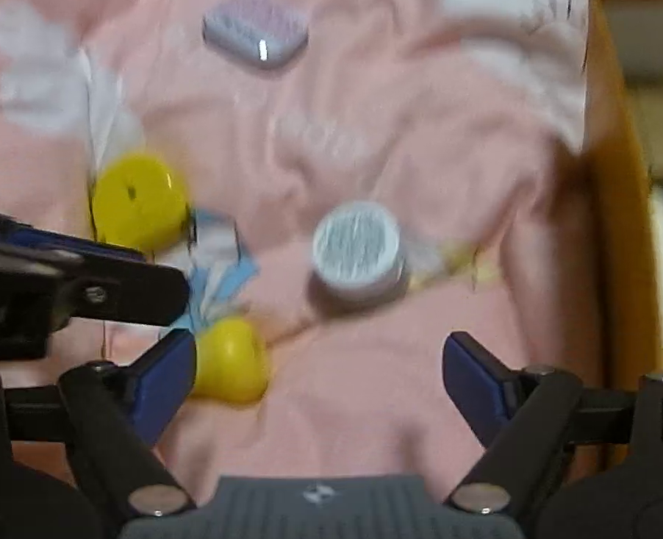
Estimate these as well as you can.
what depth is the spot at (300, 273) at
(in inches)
It's roughly 10.5 inches from the lens.

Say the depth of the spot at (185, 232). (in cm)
Looks like 27.2 centimeters.

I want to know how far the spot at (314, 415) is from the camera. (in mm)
227 millimeters or so.

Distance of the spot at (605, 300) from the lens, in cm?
It's 23.5 centimeters away.

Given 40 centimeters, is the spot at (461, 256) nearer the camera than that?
yes

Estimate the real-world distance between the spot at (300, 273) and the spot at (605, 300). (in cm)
roughly 14.6 centimeters

